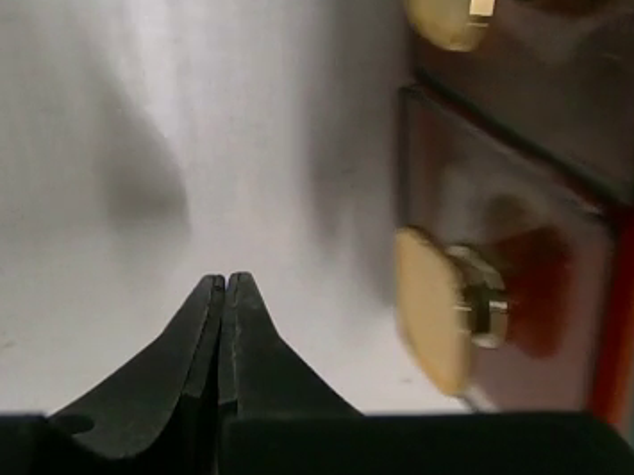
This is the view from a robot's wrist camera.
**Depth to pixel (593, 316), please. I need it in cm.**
Somewhere near 13.4 cm.

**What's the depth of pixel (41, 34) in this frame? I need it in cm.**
Depth: 13.1 cm.

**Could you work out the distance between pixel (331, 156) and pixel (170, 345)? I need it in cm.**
It's about 8.6 cm.

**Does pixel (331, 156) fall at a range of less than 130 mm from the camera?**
No.

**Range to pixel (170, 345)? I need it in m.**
Around 0.101 m.

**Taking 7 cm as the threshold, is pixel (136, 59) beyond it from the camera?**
Yes.

